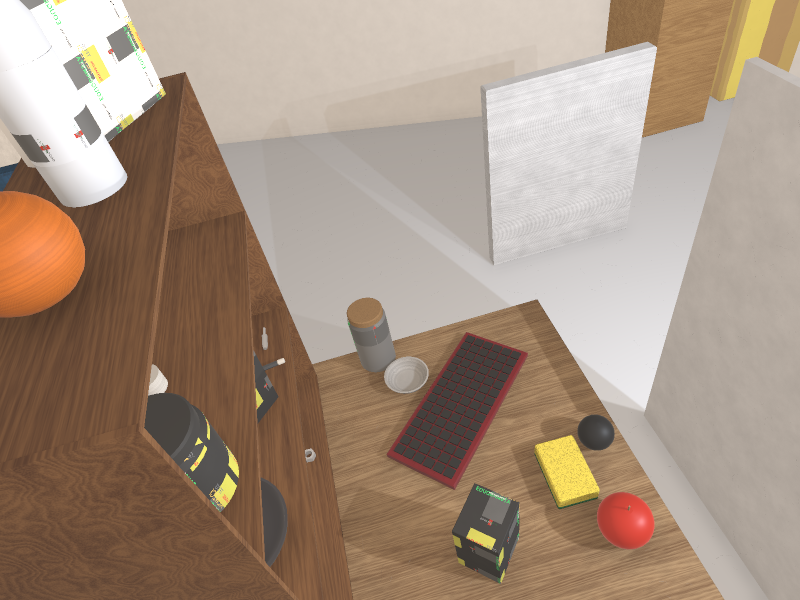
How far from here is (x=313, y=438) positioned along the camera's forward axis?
984 mm

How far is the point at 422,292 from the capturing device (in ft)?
7.004

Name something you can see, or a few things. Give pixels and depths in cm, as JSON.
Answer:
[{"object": "box", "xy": [487, 532], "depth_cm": 71.2}, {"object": "keyboard", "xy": [458, 409], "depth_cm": 96.6}]

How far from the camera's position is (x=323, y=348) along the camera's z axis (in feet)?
6.593

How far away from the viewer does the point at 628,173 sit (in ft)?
6.630

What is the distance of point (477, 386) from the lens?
99.4 cm

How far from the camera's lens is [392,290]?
7.116ft

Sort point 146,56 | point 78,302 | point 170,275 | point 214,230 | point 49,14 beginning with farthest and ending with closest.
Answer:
point 214,230
point 170,275
point 146,56
point 49,14
point 78,302

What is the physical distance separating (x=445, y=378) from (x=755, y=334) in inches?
23.72

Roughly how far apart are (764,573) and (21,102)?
1585 mm

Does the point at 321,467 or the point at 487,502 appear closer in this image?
the point at 487,502

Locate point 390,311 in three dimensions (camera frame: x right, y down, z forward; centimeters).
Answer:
(-3.6, 4.4, 208.9)

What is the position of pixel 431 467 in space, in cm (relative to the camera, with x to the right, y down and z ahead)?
(5.2, 27.5, 89.7)

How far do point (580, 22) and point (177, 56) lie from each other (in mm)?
2090

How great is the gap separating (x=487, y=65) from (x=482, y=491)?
2583 mm

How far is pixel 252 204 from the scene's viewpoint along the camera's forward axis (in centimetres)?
277.2

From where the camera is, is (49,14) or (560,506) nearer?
(49,14)

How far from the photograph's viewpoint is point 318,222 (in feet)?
8.440
